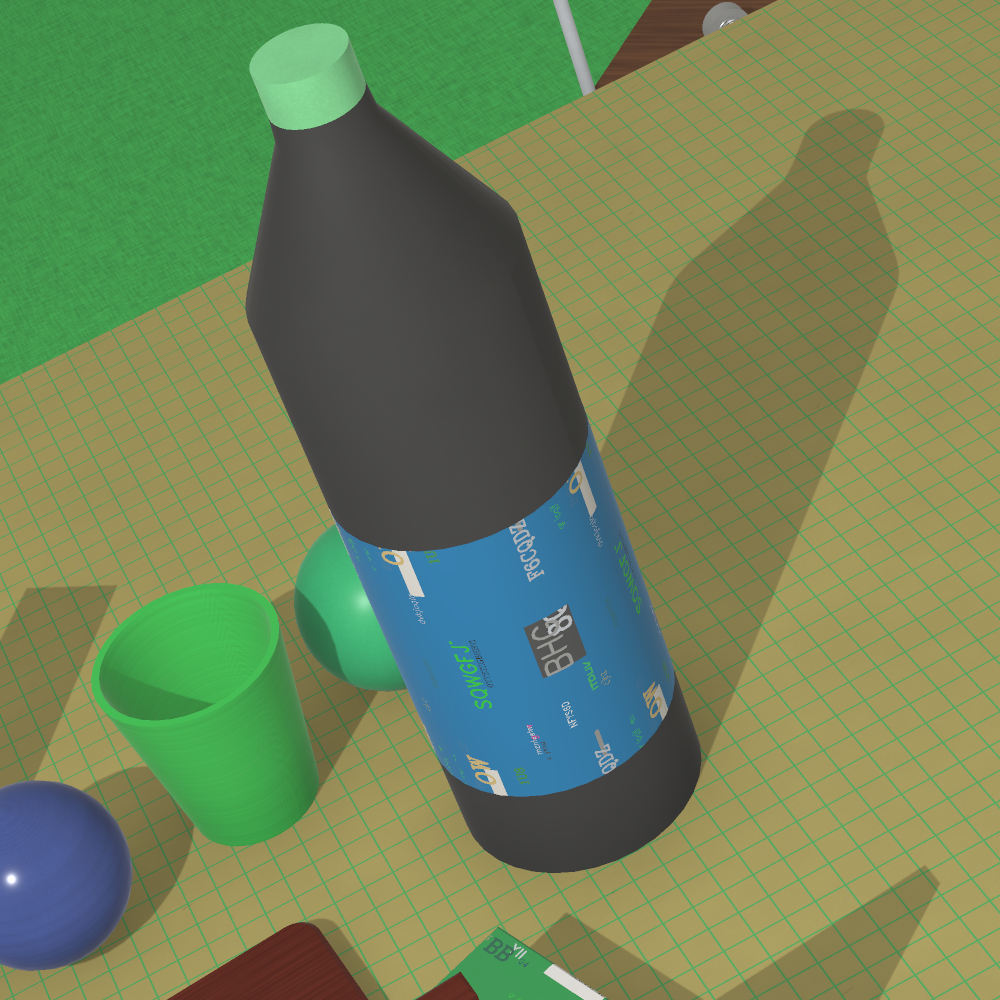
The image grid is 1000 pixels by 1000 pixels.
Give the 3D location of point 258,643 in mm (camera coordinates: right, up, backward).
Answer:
(-88, -52, -1015)

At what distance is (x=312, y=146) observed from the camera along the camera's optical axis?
80.1 cm

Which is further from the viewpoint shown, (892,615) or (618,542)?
(892,615)

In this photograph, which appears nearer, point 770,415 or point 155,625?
point 155,625

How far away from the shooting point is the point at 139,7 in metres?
3.374

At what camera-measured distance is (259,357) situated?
4.075ft

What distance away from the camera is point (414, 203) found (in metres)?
0.811

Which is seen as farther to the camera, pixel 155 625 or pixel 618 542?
pixel 155 625

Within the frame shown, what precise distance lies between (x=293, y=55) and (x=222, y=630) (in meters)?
0.284

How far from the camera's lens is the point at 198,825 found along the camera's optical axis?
1.017 meters

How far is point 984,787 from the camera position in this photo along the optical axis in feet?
3.075

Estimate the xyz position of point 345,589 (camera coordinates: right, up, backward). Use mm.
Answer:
(-56, -32, -1012)

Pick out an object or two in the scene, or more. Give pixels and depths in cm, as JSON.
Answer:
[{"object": "cup", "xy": [226, 745], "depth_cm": 97.4}]

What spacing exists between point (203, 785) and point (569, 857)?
0.440 ft

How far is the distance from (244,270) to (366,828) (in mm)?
375

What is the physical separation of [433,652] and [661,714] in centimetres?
9.1

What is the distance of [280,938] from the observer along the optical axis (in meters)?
0.961

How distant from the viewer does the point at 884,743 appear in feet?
3.166
